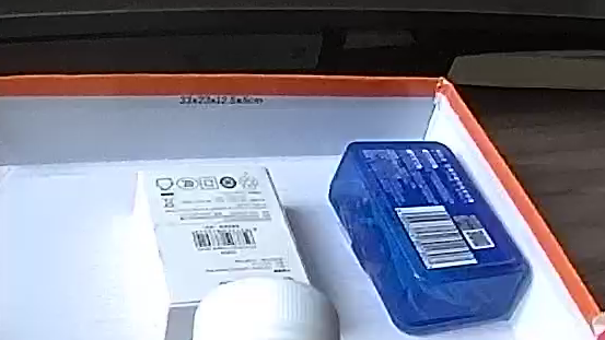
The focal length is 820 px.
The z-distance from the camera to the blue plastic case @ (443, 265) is 33.2 centimetres.
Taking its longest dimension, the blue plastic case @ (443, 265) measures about 9.7 centimetres.
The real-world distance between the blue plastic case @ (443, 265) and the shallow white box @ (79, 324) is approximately 15.0 centimetres.
